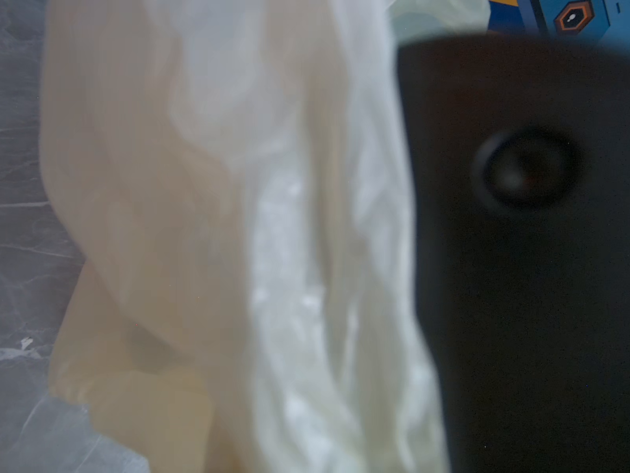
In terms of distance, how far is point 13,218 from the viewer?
0.174 metres

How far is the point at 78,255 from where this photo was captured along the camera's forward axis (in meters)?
0.192

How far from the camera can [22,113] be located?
0.178 metres

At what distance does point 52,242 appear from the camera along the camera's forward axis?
0.608 ft

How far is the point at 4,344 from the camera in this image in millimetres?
171

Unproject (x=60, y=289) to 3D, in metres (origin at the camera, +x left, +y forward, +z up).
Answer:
(0.190, 0.187, -0.037)

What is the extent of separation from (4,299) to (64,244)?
0.048 m

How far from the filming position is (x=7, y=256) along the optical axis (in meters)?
0.172

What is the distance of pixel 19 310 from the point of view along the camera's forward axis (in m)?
0.175

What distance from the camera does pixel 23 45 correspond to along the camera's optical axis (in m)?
0.179

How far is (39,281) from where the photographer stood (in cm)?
18.1

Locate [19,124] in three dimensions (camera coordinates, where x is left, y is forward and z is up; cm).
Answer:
(21.4, 17.7, 7.6)

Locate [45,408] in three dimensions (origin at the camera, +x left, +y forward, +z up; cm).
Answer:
(19.5, 18.1, -11.7)

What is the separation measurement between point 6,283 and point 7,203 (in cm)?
5.3
